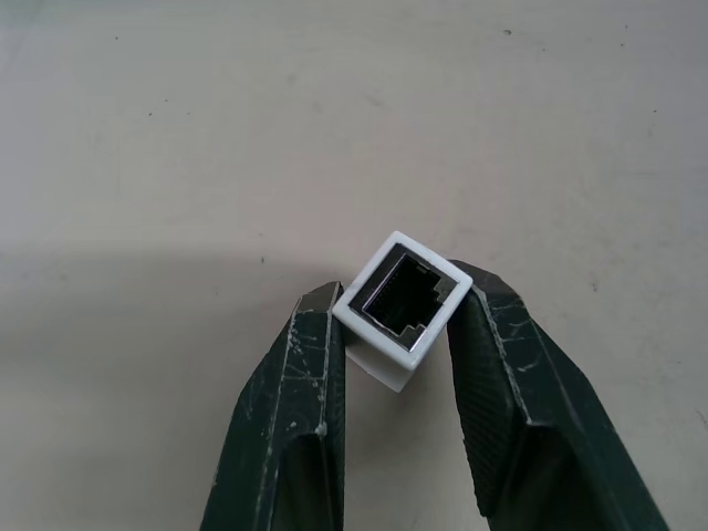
What's the distance from my viewpoint to the white coupler seen at (401, 308)? Round it. Answer in a sentence. -> From the viewpoint of this photo, the white coupler seen at (401, 308) is 9 cm away.
depth from camera for the point at (302, 226)
Round it. Answer in a sentence. -> The point at (302, 226) lies at roughly 12 cm from the camera.
Please verify whether the lens is less than 5 cm from the point at (423, 258). Yes or no? -> no
Which is at a greater distance from the camera, the point at (69, 253) or the point at (414, 353)? Answer in a sentence. -> When the point at (69, 253) and the point at (414, 353) are compared by camera distance, the farther is the point at (69, 253).
What's the depth to the point at (116, 282)? Round it. Tell me briefly. -> The point at (116, 282) sits 12 cm from the camera.
